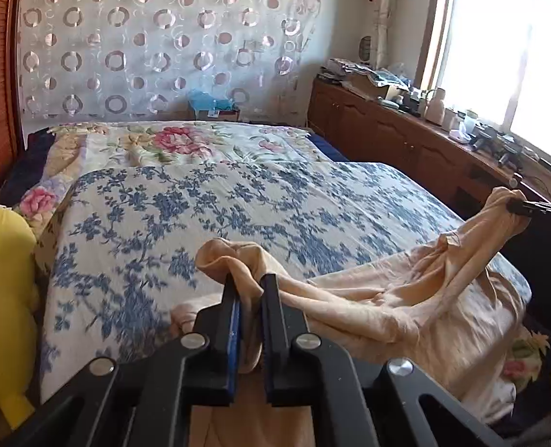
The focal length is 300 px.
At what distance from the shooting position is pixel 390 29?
189.0cm

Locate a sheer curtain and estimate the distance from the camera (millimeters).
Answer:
(164, 26), 1575 millimeters

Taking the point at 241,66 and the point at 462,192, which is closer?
the point at 462,192

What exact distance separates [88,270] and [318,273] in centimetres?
25.4

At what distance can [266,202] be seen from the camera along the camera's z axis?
449 mm

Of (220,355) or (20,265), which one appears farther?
(20,265)

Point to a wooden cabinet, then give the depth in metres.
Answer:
[392,127], 1.692 metres

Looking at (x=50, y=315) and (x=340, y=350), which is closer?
(x=340, y=350)

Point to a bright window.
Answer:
[522,45]

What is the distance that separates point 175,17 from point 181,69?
1.289 feet

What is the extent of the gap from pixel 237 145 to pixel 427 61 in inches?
61.83

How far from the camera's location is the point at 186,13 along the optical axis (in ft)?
5.193

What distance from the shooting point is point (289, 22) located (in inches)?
73.74

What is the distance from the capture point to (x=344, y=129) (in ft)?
6.871

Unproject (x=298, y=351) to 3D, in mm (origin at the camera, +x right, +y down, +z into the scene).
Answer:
(7, 34, 75)

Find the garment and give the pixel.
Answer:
(392,302)

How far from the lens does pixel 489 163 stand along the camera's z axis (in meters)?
1.210

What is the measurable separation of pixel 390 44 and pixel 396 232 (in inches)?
86.36

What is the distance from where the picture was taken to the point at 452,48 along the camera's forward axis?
5.264ft

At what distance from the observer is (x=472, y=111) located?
146.9 centimetres

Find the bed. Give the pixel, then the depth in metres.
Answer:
(208, 200), 0.421 metres

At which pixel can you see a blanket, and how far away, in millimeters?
[169, 142], 1195 millimeters

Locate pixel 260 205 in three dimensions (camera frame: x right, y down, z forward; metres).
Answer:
(-0.022, -0.027, 0.440)
